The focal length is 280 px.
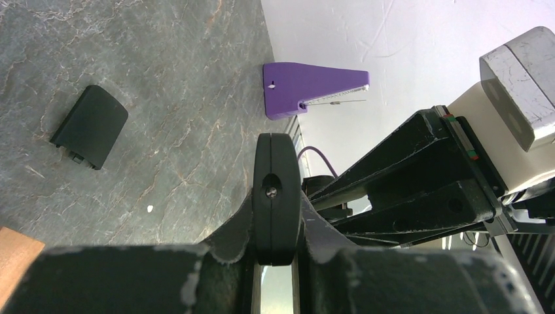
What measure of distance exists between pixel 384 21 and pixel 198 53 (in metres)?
0.43

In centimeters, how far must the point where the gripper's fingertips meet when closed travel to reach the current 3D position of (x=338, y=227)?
6.3

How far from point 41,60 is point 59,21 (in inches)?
1.32

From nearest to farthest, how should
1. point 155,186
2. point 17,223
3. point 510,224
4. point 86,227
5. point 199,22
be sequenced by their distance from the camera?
point 510,224 < point 17,223 < point 86,227 < point 155,186 < point 199,22

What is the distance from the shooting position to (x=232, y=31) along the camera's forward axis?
44.5cm

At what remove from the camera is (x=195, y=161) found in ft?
1.11

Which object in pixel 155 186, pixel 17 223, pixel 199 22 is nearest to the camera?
pixel 17 223

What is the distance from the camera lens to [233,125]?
1.422ft

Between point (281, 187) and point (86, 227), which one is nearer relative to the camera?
point (281, 187)

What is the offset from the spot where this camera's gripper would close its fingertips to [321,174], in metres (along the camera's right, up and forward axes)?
(0.122, -0.033, 0.720)

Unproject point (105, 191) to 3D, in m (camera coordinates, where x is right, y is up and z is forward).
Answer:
(-0.141, -0.027, 0.223)

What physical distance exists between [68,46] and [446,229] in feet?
0.93

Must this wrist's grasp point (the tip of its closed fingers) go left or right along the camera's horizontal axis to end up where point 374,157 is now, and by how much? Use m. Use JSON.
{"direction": "right", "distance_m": 0.062}

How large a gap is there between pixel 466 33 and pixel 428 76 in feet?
0.35

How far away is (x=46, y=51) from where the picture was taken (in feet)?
0.61

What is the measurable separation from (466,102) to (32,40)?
0.27 meters

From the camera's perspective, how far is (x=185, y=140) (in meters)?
0.32

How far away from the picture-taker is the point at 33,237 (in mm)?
175

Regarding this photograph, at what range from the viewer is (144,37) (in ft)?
0.89

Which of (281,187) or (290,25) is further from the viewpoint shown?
(290,25)

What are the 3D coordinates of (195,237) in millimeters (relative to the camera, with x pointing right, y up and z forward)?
(-102, -94, 330)

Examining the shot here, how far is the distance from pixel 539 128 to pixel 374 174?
0.285 ft

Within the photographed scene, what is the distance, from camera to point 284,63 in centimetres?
55.1

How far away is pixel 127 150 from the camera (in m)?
0.24

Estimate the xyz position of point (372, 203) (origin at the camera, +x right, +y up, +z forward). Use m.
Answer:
(0.061, -0.031, 0.189)

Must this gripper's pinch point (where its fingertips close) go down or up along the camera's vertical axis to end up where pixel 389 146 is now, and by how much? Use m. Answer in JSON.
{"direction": "up", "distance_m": 0.026}
